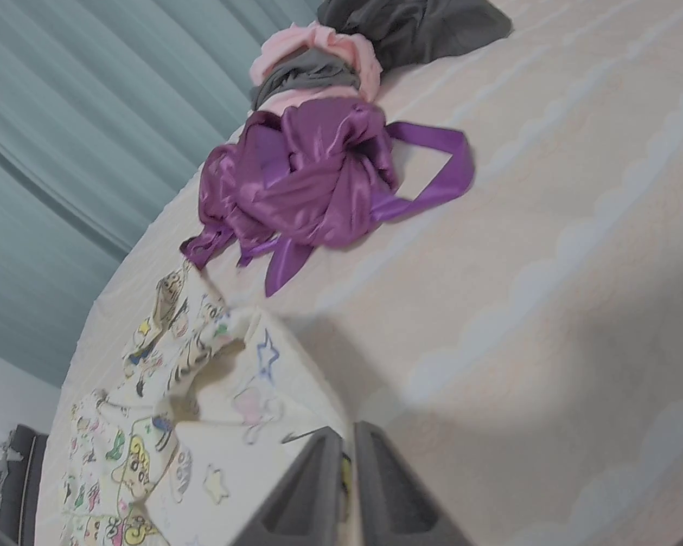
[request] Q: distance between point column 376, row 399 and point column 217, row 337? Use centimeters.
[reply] That's roughly 10 centimeters.
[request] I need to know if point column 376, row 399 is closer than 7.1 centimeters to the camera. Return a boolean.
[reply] False
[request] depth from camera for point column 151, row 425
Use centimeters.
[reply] The camera is 17 centimeters from point column 151, row 425.
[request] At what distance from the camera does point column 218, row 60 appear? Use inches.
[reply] The camera is 40 inches from point column 218, row 60.
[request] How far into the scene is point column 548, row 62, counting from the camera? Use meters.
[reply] It's roughly 0.18 meters from the lens.
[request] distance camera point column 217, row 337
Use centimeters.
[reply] About 16 centimeters from the camera.
